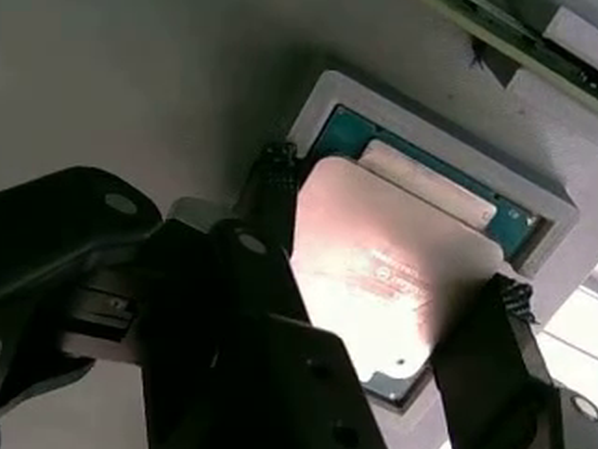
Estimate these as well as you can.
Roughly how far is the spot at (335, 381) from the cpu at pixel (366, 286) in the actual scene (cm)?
6.3 cm
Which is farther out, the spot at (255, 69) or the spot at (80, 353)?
the spot at (255, 69)
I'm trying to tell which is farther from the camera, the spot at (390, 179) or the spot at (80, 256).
the spot at (390, 179)
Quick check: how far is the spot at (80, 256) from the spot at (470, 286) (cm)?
8.3 cm
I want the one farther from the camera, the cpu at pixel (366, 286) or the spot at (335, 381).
the cpu at pixel (366, 286)
